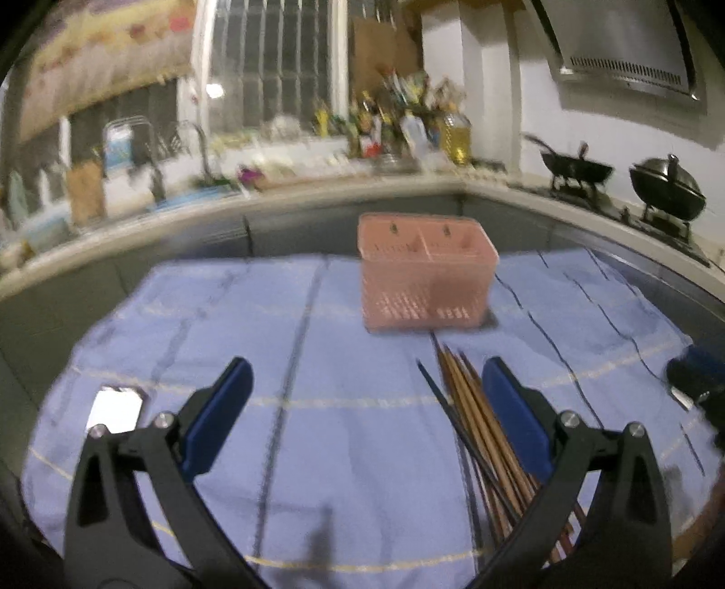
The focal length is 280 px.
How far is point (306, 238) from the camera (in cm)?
74.1
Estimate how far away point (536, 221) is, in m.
0.722
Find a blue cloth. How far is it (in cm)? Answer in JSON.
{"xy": [363, 444], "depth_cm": 21.1}
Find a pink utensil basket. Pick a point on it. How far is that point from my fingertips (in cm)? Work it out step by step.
Where the fingertips would meet: at (366, 359), depth ≈ 13.1 cm
Pink utensil basket: at (426, 272), depth ≈ 30.3 cm
Ahead = object depth − fingertip depth = 30.3 − 13.1 = 17.2 cm
Right of the fingertips ≈ 6.5 cm
Down from the fingertips ≈ -5.0 cm
Straight-line distance = √(ahead² + right² + down²) = √(17.2² + 6.5² + (-5.0)²) = 19.1 cm
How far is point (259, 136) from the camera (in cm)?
104.1
